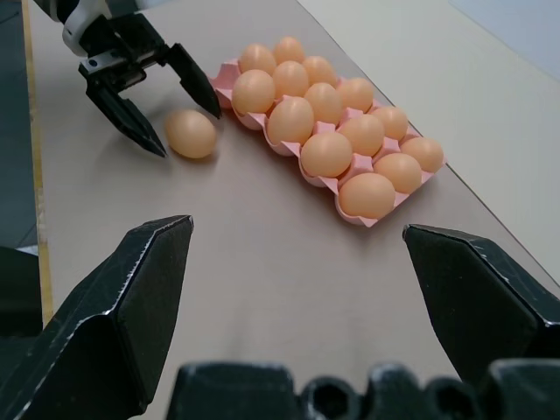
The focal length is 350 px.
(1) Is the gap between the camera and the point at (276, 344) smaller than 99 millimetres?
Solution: No
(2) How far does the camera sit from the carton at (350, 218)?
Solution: 273 millimetres
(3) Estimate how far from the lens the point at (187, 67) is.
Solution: 317 millimetres
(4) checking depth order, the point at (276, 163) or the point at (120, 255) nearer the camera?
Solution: The point at (120, 255)
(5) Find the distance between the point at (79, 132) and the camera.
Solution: 302 millimetres
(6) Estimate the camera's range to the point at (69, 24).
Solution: 265 millimetres
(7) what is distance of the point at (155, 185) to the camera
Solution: 280 millimetres
